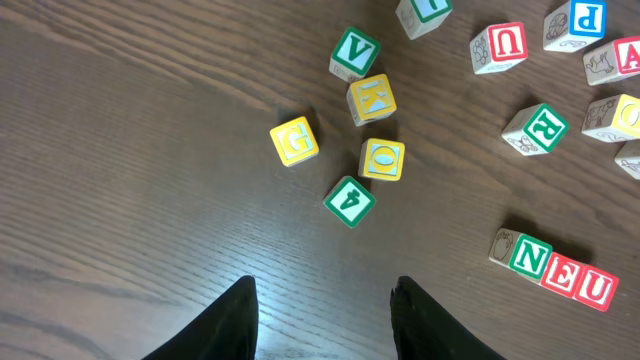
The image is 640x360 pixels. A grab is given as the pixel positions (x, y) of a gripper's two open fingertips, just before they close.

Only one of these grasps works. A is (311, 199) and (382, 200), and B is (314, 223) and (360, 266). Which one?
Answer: A

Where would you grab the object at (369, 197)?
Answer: [[323, 179], [370, 220]]

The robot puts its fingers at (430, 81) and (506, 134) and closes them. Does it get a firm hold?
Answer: No

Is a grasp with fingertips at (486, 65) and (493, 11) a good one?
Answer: No

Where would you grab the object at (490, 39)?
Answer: [[471, 28], [508, 80]]

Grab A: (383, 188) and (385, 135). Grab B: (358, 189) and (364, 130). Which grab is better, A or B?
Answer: A

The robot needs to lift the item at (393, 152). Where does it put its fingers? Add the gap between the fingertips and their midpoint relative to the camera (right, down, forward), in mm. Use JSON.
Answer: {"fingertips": [[348, 145], [402, 182]], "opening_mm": 55, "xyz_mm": [45, -14, 274]}

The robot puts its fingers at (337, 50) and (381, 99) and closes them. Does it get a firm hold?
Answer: No

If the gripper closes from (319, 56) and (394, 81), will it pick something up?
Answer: Yes

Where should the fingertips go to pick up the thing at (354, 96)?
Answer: [[332, 90], [389, 63]]

